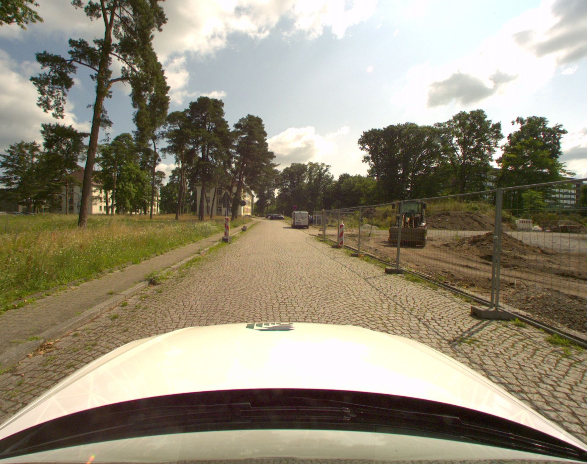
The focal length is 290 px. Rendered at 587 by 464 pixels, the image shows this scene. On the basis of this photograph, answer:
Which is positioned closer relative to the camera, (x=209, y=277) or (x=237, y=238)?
(x=209, y=277)

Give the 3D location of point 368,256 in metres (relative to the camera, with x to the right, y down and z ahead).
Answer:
(2.62, 0.85, 10.91)

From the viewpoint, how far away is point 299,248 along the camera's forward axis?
1321 centimetres

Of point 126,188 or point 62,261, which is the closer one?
point 62,261

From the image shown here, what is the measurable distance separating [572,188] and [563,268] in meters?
60.5

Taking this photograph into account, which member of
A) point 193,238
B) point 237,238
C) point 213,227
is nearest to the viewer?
point 193,238

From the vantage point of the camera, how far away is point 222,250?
12.3m

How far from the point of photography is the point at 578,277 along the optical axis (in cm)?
1002

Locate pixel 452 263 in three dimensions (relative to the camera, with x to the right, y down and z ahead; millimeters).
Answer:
(5892, 1120, 11623)

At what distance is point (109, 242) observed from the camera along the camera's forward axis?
330 inches

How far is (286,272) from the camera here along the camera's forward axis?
25.5 feet

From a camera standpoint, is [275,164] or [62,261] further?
[275,164]

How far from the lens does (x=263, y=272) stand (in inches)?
303

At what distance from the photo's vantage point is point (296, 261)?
929 centimetres

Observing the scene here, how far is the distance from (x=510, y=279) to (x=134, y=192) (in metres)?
79.2

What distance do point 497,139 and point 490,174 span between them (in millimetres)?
11588

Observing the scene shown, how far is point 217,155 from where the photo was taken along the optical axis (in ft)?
128

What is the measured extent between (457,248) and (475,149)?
214 feet

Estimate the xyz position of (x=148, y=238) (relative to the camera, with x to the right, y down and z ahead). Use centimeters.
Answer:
(-553, 23, 1048)

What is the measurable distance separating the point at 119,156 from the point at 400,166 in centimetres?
6817

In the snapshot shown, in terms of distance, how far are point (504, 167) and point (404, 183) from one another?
74.8 ft

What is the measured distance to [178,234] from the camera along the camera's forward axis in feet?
43.6

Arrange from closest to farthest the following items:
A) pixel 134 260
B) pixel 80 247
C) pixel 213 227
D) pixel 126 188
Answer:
pixel 80 247, pixel 134 260, pixel 213 227, pixel 126 188
